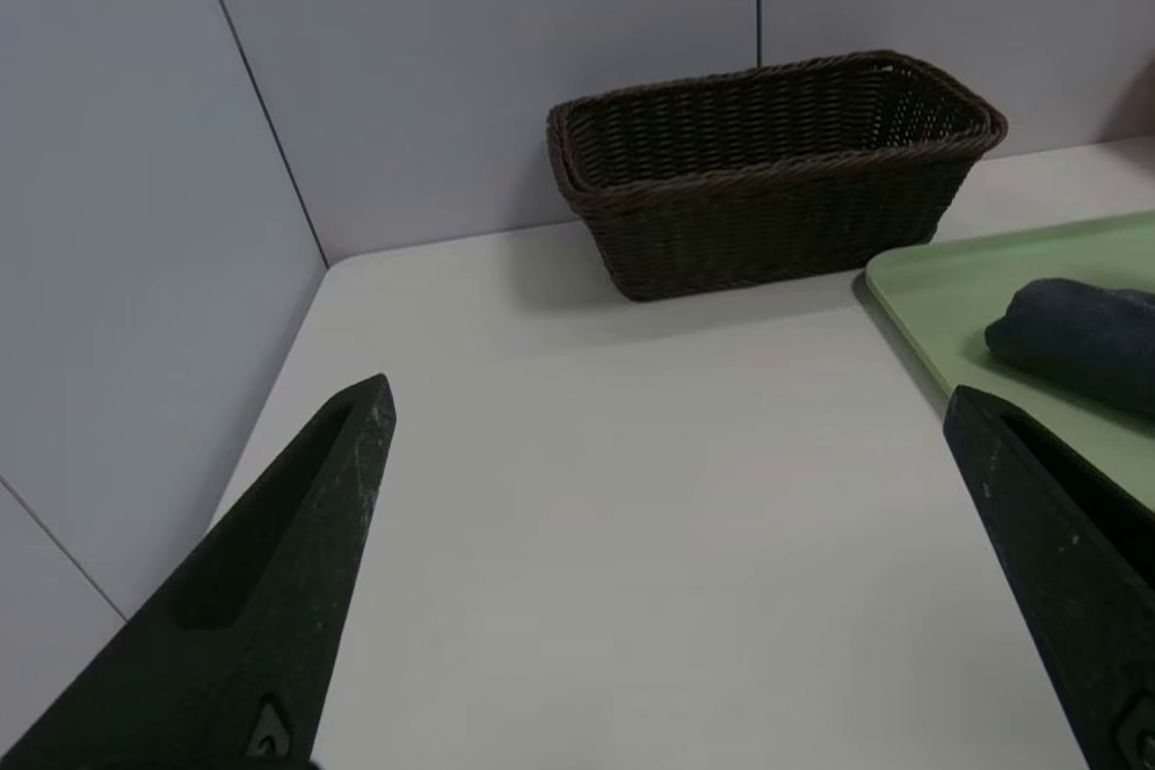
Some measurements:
Taking the dark basket at pixel x=769, y=168 as reference, does the cloth at pixel x=1127, y=351 lie to the right or left of it in the picture? right
Which way does the cloth at pixel x=1127, y=351 have to go in the picture to reach the dark basket at pixel x=769, y=168? Up or down? up
